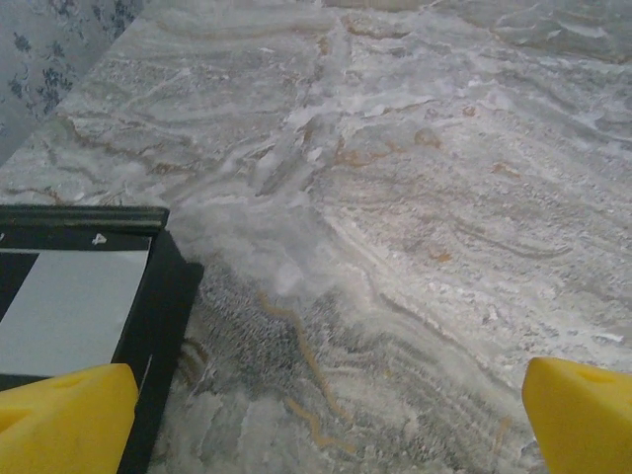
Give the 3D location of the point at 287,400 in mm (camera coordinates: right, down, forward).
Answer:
(-12, 58, 138)

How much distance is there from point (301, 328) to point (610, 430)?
10.4cm

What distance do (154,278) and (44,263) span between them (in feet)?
0.121

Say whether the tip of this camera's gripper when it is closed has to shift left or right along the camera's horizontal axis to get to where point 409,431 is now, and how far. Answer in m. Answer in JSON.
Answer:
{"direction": "right", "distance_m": 0.028}

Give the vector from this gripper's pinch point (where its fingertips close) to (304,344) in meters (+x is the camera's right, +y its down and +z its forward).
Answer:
(-0.008, 0.006, 0.056)

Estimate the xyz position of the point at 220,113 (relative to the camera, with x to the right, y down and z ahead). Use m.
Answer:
(-0.061, -0.076, 0.236)

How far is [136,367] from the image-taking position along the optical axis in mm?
120

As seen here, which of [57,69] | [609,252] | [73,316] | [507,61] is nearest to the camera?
[73,316]

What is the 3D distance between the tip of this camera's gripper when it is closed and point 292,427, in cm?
5.1

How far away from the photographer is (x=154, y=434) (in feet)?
0.427

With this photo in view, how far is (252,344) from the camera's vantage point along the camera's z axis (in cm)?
15.0

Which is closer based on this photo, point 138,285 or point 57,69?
point 138,285

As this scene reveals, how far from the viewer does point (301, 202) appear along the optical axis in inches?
7.49

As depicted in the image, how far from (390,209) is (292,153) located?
6.4 cm

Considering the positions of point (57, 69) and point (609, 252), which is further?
point (57, 69)

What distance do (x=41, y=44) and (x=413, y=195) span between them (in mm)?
312

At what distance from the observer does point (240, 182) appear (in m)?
0.201

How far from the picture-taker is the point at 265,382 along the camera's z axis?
14.2cm

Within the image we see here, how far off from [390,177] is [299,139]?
0.057m

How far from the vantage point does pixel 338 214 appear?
0.605ft

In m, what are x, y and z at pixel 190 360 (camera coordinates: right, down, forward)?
(-0.050, 0.047, 0.148)

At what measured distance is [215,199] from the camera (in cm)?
19.6

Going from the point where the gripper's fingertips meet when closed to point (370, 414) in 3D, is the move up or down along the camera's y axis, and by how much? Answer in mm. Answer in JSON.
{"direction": "down", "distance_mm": 26}

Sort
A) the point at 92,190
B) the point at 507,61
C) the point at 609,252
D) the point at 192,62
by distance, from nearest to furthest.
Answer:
the point at 609,252 < the point at 92,190 < the point at 507,61 < the point at 192,62

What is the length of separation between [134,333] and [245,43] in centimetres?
23.5

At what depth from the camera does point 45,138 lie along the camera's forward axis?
0.770 feet

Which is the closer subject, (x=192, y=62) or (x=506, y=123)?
(x=506, y=123)
